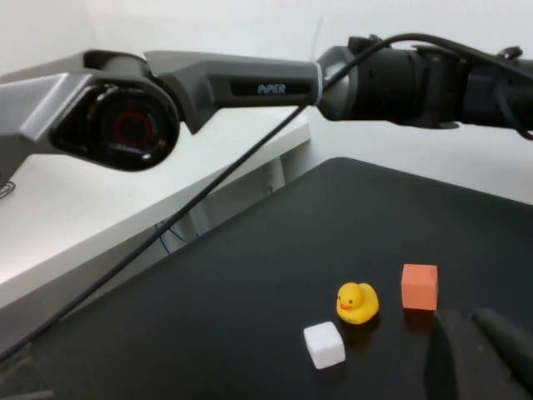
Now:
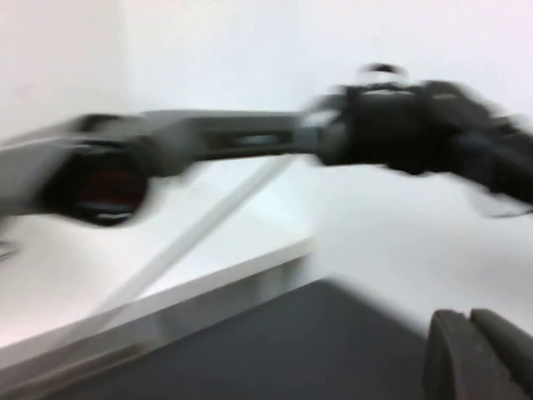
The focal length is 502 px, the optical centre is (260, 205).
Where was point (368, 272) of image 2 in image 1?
[373, 143]
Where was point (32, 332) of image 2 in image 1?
[43, 257]
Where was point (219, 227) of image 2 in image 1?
[214, 128]
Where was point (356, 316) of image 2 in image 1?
[365, 187]
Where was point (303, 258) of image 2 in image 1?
[307, 142]
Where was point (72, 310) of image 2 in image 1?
[80, 230]
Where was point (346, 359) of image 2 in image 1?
[360, 228]
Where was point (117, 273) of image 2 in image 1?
[118, 189]
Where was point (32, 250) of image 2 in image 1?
[30, 182]
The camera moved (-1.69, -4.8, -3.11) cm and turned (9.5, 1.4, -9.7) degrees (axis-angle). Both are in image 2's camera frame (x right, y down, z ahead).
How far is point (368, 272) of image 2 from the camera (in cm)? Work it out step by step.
In image 1: (373, 143)
Lens distortion: small
With the camera's turn undone = (373, 143) rotated by (-9.5, -1.4, 9.7) degrees = (362, 245)
Shift in y = 245 - 272 = -27 px
Pixels from centre = 245 - 205 = 40 px
Depth = (focal length × move down - pixels from centre × move ahead) / shift = (502 × (-4.8) - 40 × (-3.11)) / (-27) = (-2409.6 - (-124.4)) / (-27) = -2285.2 / (-27) = 84.6 cm
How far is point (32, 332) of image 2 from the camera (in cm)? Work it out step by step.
In image 1: (43, 257)
Lens distortion: small
With the camera's turn undone = (43, 257) rotated by (-9.5, -1.4, 9.7) degrees = (9, 304)
Shift in y = 304 - 332 = -28 px
Pixels from centre = 304 - 205 = 99 px
Depth = (focal length × move down - pixels from centre × move ahead) / shift = (502 × (-4.8) - 99 × (-3.11)) / (-28) = (-2409.6 - (-307.89)) / (-28) = -2101.71 / (-28) = 75.1 cm
